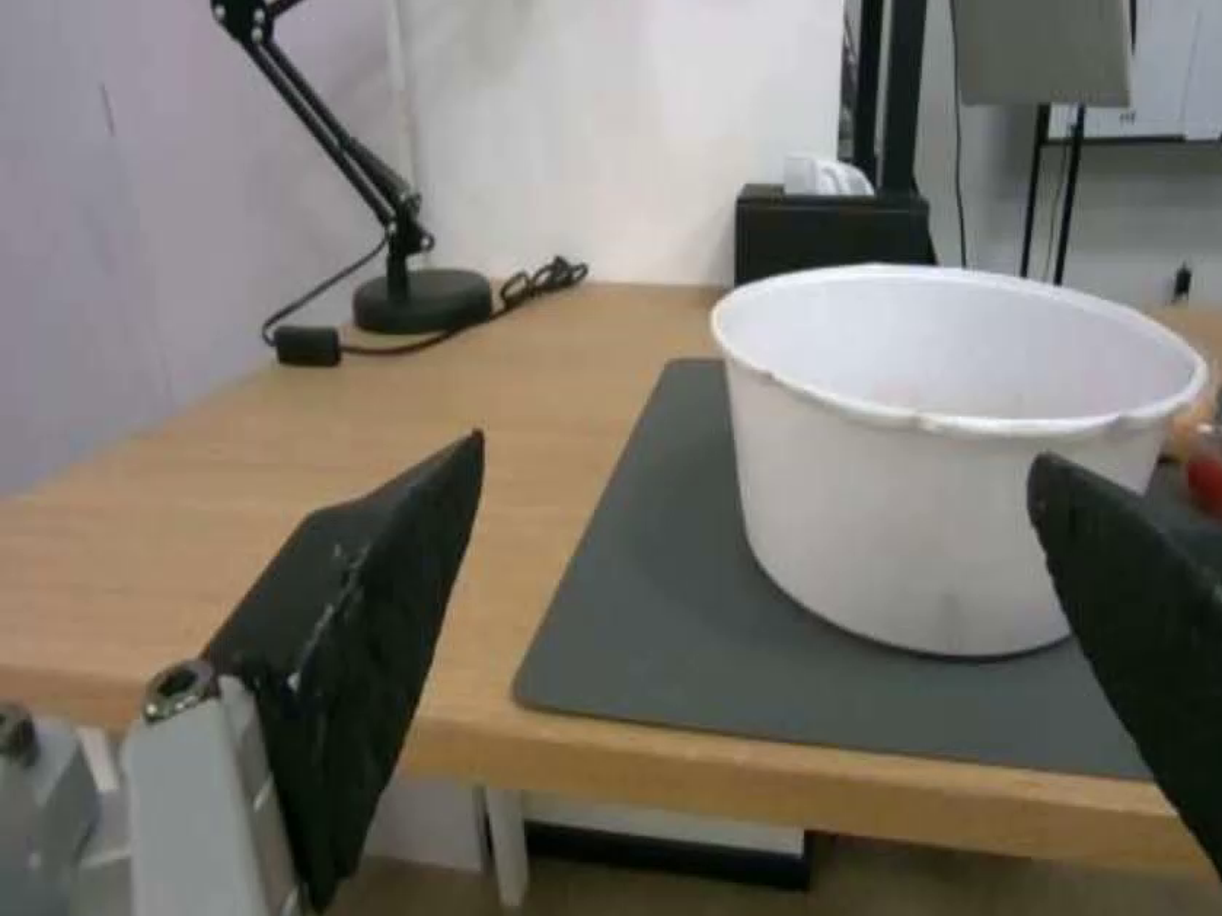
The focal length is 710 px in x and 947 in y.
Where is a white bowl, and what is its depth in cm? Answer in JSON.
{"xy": [896, 476], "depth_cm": 28.2}
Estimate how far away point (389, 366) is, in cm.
65.3
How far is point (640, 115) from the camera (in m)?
0.85
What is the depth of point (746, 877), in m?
1.18
